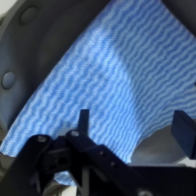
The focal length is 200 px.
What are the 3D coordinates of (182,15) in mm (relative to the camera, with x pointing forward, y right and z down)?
(176, 74, -72)

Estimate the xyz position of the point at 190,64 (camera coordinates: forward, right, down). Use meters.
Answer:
(0.191, 0.088, -0.032)

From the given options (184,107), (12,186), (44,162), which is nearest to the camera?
(12,186)

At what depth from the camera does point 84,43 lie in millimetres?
180

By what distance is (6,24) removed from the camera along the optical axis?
124mm

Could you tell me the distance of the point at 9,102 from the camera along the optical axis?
0.563 feet

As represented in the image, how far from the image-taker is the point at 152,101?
0.720ft

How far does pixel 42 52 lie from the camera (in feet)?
0.606

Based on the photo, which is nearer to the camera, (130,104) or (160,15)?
(160,15)

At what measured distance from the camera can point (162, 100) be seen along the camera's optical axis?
217 millimetres

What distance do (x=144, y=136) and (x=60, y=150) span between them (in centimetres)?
14.5

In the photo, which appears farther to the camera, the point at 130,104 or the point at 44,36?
the point at 130,104

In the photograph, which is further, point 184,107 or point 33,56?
point 184,107

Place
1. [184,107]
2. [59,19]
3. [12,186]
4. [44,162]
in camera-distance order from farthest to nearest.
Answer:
[184,107] → [59,19] → [44,162] → [12,186]

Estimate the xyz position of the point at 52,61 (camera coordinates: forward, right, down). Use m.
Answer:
(0.197, -0.045, -0.036)

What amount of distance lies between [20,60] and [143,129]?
149 millimetres

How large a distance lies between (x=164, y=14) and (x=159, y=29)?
0.013 metres

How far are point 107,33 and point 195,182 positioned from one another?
14.0 cm

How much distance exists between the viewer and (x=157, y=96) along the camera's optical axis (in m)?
0.217

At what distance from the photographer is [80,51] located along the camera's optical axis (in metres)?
0.181

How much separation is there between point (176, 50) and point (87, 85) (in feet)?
0.298

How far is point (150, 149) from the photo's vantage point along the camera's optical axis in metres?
0.231

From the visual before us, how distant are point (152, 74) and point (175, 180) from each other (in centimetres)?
13.7
